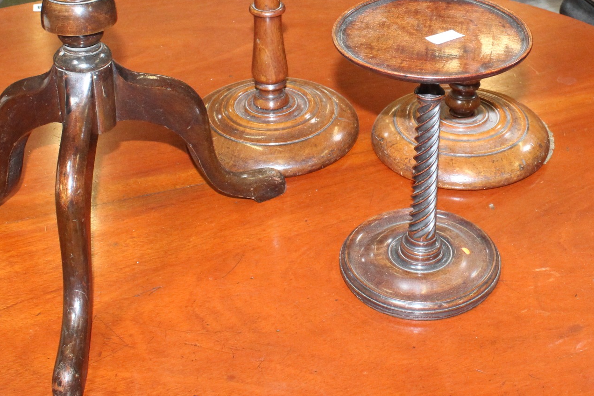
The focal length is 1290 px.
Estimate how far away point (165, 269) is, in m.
1.071
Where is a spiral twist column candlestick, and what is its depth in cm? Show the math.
Pixel: (425, 180)
Edge pixels: (420, 264), (430, 85)
Size in pixels = sqrt((430 - 420)^2 + (264 - 85)^2) = 179 px
Actual size: about 14.0 cm
Distance from the camera = focal length * actual size / size in pixels = 1290 * 14.0 / 179 = 100.9 cm
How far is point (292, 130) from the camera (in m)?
1.220
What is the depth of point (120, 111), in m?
1.140
